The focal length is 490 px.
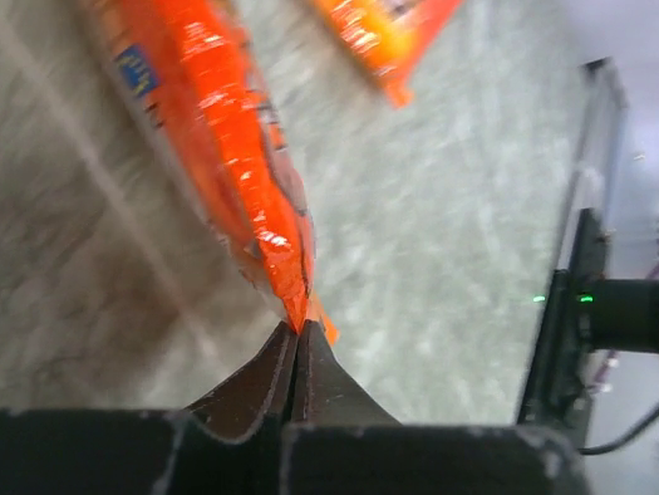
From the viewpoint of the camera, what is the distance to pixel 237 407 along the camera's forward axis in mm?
79

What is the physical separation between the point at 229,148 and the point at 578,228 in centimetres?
42.0

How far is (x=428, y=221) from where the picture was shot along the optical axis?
0.963 ft

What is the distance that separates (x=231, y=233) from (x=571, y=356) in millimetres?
377

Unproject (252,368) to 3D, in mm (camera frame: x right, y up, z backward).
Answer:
(-16, -25, -100)

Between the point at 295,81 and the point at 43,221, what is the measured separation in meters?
0.125

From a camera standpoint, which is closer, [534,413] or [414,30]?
[414,30]

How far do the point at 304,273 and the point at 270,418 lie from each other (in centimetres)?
6.2

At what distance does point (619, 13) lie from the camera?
506mm

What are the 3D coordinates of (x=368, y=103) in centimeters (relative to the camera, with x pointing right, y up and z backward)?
(2.0, 7.5, -26.0)

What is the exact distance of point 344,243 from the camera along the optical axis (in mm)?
241

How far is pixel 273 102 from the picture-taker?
21.5cm

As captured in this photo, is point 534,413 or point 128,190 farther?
point 534,413

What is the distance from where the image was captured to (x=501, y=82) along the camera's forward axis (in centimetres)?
37.1

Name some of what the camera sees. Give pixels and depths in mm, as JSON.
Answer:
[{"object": "orange snack packet", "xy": [212, 107], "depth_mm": 130}]

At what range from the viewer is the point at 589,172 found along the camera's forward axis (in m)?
0.491

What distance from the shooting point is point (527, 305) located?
384 mm

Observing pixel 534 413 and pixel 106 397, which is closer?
pixel 106 397
